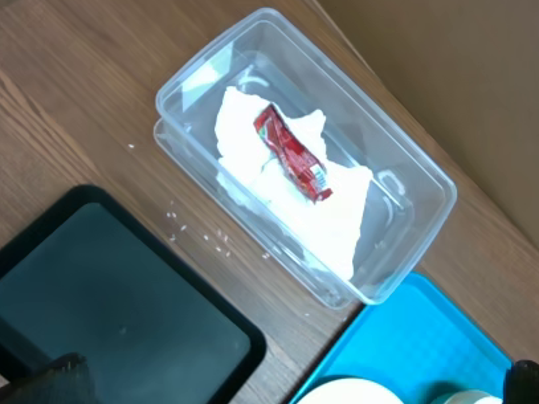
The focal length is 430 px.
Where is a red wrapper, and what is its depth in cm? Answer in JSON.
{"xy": [303, 166], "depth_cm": 53.1}
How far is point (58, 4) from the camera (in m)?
0.51
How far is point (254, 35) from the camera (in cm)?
50.0
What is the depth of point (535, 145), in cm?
53.4
